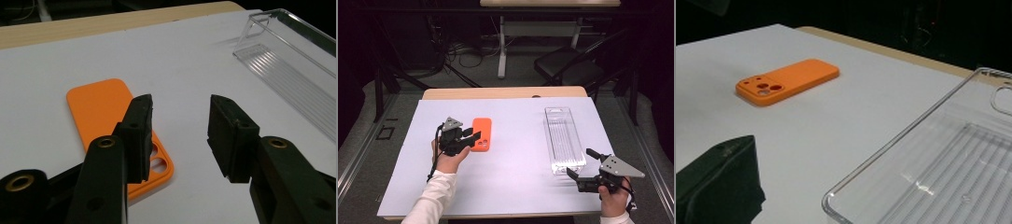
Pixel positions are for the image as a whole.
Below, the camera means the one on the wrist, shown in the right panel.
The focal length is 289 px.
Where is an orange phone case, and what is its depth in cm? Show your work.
Position in the image: (789, 80)
Edges: (741, 96), (836, 67)
Apparent size = √((836 − 741)² + (96 − 67)²) = 99 px
True size ≈ 15.3 cm
Depth = focal length × true size / apparent size = 289 × 15.3 / 99 = 44.7 cm
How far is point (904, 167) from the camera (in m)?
0.231
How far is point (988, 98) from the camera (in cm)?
32.7
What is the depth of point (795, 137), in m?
0.326
